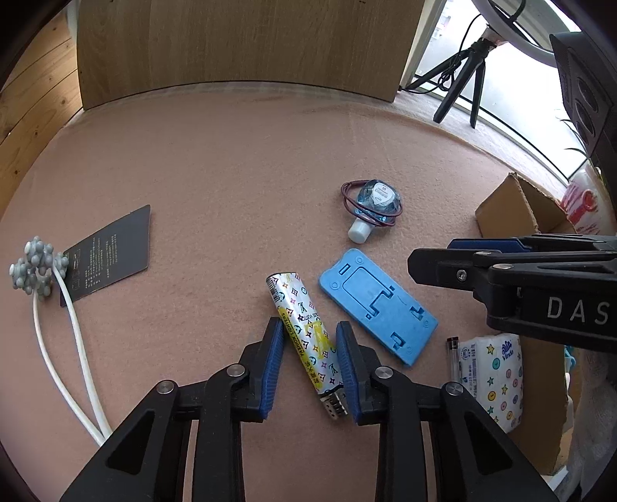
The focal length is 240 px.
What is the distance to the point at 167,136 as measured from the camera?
0.600 ft

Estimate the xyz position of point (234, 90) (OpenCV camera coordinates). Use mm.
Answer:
(-99, -225, 239)

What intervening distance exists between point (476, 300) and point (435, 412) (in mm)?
132

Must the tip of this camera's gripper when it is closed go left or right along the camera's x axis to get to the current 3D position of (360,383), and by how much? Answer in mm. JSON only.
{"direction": "right", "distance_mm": 18}

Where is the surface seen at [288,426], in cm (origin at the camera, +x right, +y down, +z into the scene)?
(-1.1, 8.7, 10.4)

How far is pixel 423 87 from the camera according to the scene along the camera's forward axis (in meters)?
0.343

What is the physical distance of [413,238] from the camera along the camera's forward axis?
16.9 centimetres

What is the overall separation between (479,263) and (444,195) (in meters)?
0.162

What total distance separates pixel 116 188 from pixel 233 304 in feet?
0.510

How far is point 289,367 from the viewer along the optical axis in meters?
0.118

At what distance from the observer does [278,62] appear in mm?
238

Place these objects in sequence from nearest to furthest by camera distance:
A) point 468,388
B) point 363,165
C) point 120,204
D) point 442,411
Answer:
point 442,411
point 468,388
point 120,204
point 363,165

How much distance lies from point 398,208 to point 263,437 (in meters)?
0.173

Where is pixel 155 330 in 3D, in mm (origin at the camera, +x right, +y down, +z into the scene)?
(-89, 39, 113)

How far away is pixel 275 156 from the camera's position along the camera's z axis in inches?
7.27

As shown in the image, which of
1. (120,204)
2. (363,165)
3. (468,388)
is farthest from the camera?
(363,165)

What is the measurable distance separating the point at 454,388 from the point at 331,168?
0.178 meters

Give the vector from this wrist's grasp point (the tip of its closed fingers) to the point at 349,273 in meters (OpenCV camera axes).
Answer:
(0.024, -0.028, 0.012)

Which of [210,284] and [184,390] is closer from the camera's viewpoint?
[184,390]

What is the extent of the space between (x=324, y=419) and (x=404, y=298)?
86mm

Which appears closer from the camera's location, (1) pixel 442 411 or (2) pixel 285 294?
(1) pixel 442 411

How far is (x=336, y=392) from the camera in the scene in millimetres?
107

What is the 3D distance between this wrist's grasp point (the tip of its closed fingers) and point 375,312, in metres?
0.040

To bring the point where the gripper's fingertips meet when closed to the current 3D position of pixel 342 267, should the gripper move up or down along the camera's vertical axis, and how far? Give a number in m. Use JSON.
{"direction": "up", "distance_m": 0.032}

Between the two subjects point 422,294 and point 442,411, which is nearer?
point 442,411

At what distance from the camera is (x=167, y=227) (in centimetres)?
14.2

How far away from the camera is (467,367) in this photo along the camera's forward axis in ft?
0.388
